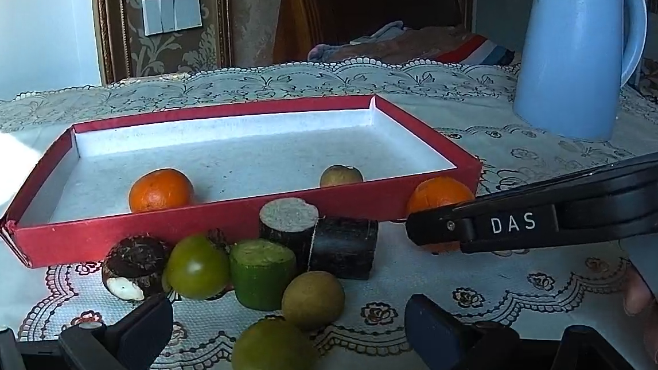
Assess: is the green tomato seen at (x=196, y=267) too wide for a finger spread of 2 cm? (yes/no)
yes

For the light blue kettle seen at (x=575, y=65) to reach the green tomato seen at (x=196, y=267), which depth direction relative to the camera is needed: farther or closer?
closer

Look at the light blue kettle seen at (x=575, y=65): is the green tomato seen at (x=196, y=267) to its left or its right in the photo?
left

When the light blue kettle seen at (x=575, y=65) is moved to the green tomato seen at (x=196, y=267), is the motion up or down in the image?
down

